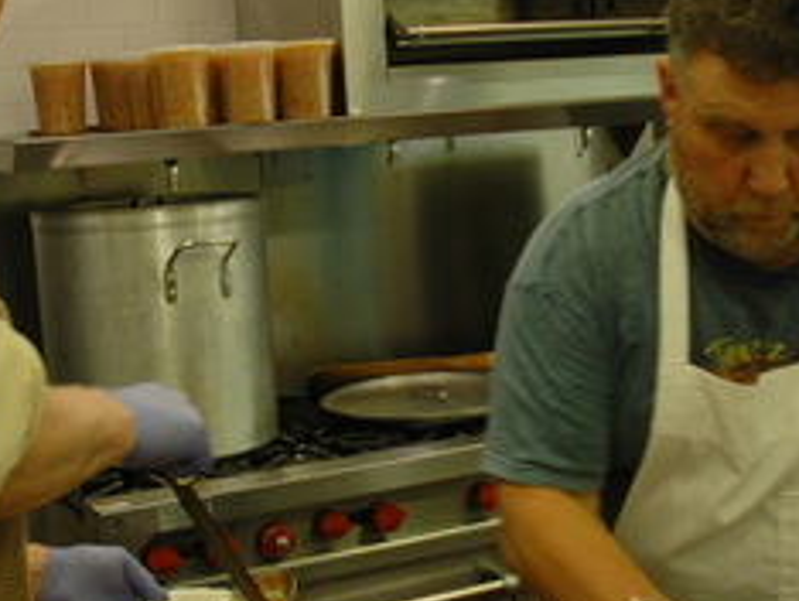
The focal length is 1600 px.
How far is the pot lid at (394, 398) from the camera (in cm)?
363.9
